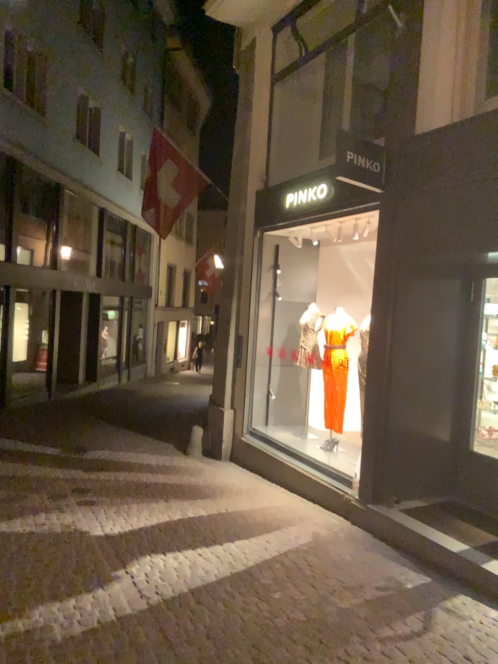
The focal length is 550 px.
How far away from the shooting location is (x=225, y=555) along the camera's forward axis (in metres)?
4.36

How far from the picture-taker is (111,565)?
4.13 metres

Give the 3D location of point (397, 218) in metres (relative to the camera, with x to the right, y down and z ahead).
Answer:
(1.33, -0.96, 4.96)

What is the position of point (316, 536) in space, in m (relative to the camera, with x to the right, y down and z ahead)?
(0.59, 1.83, 4.77)

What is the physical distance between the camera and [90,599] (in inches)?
142

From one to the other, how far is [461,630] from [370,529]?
1650 mm

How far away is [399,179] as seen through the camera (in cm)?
494

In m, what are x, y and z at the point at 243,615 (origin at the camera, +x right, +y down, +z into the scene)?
(-0.03, 1.80, 3.45)

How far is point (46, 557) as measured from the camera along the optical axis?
4.23 meters

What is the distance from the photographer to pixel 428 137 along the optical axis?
4668 mm

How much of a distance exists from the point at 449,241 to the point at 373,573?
103 inches

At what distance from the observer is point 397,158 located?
498 cm

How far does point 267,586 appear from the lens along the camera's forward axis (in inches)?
152

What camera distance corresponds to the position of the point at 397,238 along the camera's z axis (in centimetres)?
497
